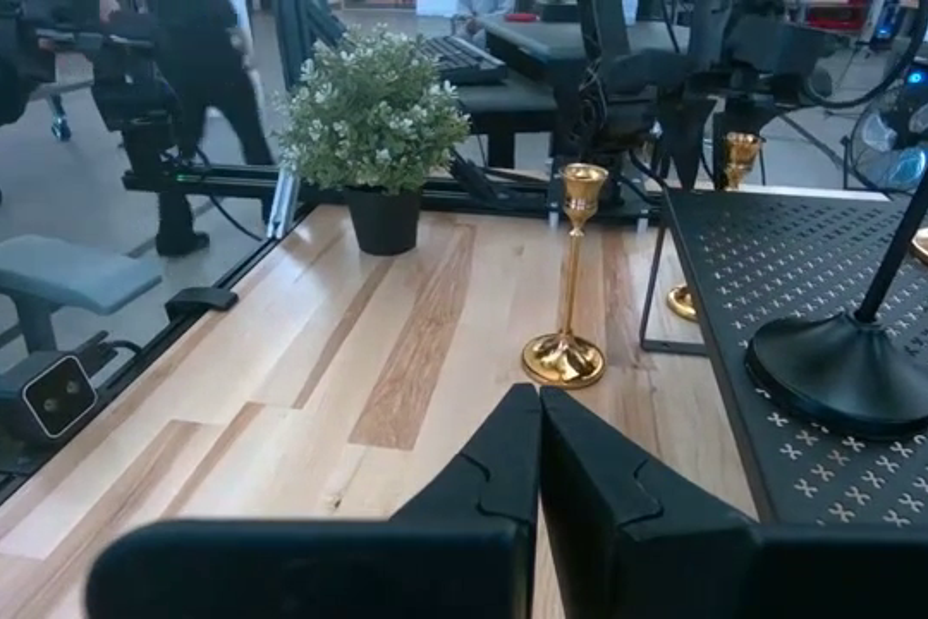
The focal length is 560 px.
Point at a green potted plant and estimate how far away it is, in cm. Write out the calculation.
Location: (372, 134)
Endpoints: (291, 97), (440, 167)
Span in the image = √((440 - 291)² + (167 - 97)²) = 165 px
True span ≈ 14.9 cm
Depth = focal length · true span / span in the image = 560 · 14.9 / 165 = 50.6 cm
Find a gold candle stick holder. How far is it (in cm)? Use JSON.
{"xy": [743, 143], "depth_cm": 45.6}
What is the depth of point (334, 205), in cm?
74.2
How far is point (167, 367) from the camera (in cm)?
45.0
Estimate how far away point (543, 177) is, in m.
0.815
